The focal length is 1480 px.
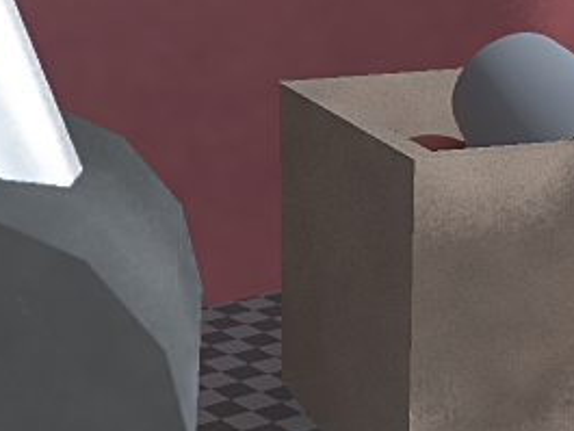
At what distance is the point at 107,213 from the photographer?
12.37 inches

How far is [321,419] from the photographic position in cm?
76.3

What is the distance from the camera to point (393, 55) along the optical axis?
118.0 cm

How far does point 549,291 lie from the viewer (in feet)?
2.087

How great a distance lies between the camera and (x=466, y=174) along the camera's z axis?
61.3cm

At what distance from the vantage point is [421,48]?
3.925 feet
